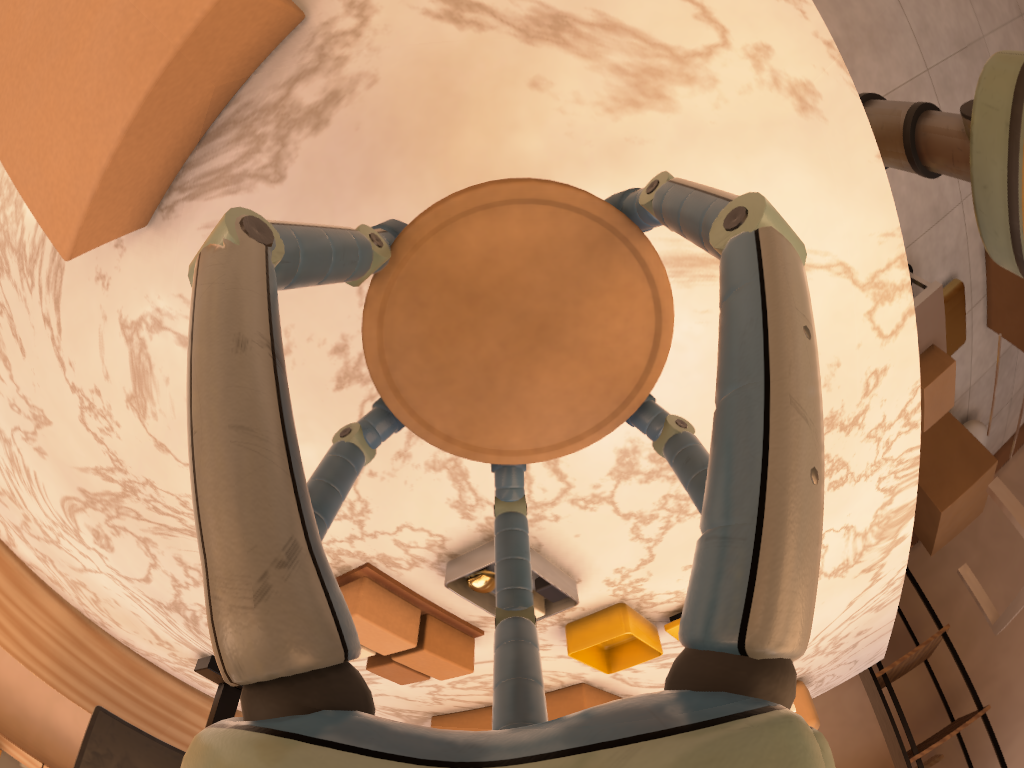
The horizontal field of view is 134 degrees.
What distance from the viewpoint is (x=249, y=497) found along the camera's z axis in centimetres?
4.0

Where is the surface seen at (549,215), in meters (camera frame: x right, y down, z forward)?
(0.011, -0.048, 0.120)

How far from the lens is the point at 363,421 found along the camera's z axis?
155 millimetres

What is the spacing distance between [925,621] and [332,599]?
3.626 meters

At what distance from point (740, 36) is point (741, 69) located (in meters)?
0.027

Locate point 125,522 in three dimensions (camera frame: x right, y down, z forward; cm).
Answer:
(-60.3, 21.6, 47.3)

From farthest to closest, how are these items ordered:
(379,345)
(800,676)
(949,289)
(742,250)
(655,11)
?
(949,289) > (800,676) > (655,11) > (379,345) > (742,250)

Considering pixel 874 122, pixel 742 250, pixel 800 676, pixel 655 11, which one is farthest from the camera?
pixel 800 676

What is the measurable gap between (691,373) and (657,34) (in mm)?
270

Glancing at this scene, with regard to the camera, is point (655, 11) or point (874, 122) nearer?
point (655, 11)

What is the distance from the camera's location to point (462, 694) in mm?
737

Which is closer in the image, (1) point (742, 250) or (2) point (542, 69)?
(1) point (742, 250)

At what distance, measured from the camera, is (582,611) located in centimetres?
55.2

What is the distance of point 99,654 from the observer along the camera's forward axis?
73.0 cm

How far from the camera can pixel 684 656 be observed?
0.123 ft

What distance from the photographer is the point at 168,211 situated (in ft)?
0.868

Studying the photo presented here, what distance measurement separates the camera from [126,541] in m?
0.501

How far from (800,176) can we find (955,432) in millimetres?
2472

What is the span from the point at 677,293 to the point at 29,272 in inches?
26.79

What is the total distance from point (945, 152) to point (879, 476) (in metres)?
0.465

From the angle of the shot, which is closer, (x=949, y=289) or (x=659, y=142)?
(x=659, y=142)

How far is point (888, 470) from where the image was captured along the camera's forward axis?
1.453 ft

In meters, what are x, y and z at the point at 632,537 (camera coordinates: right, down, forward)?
(0.137, 0.175, 0.466)
